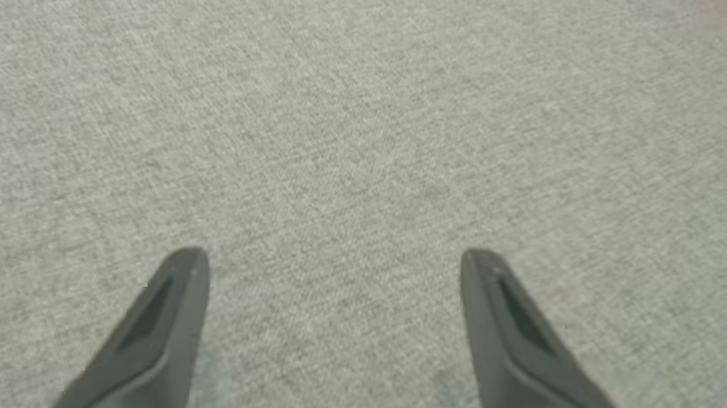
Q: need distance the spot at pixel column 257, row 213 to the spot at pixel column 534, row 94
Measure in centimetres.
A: About 9.9 centimetres apart.
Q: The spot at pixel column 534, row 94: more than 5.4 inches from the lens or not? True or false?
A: True.
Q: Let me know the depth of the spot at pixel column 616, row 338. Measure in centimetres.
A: 13.8 centimetres, roughly.
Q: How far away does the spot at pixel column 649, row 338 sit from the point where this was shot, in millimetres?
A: Around 140 millimetres.
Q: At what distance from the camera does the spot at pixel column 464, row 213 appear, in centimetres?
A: Depth: 15.4 centimetres.
